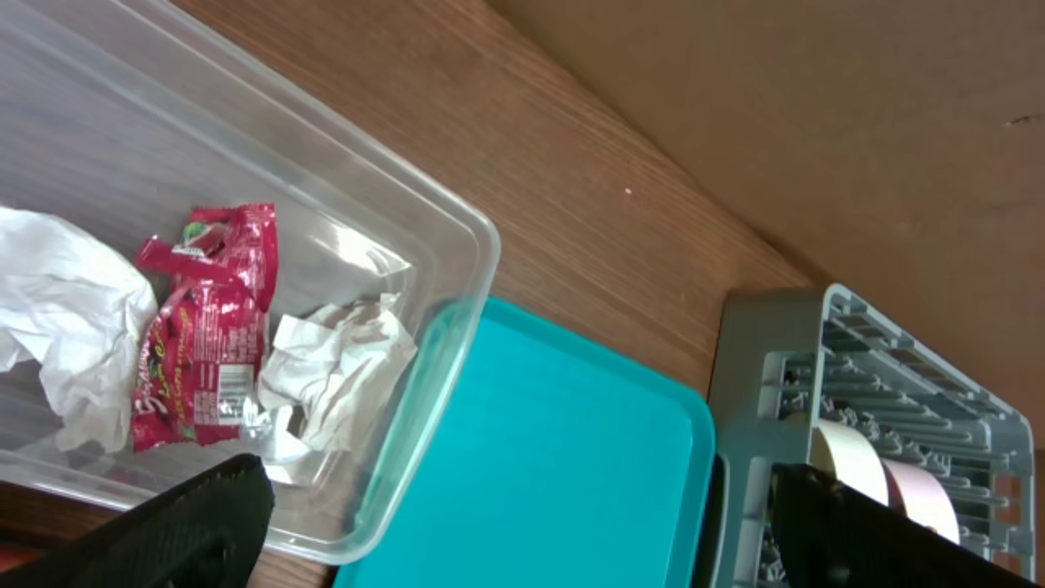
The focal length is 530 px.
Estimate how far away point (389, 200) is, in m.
0.314
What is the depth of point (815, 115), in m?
0.418
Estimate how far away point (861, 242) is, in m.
0.540
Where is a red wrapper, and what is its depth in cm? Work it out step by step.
Location: (204, 345)
Edge pixels: (202, 444), (207, 209)
Apparent size = √((207 - 202)² + (444 - 209)²) = 235 px
Physical size ≈ 12.5 cm
Depth = focal length × physical size / apparent size = 530 × 12.5 / 235 = 28.2 cm
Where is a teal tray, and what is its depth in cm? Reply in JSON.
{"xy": [557, 495], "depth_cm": 41.4}
